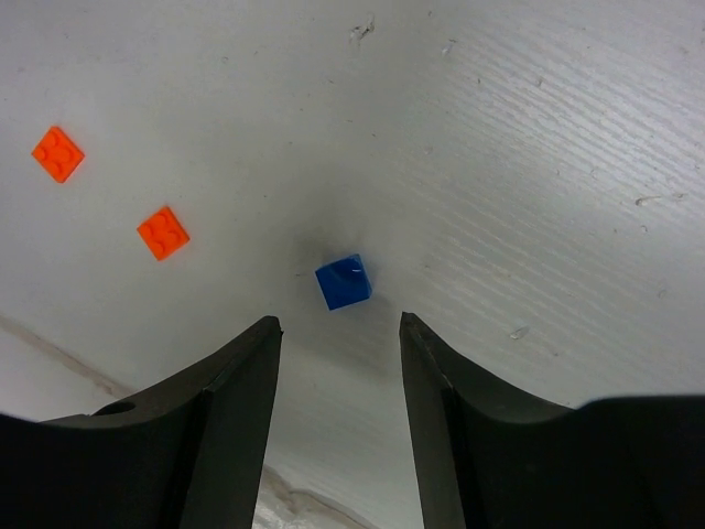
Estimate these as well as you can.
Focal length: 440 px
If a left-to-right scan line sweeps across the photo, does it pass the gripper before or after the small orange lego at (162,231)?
after
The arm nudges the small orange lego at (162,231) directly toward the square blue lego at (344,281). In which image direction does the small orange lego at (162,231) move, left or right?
right
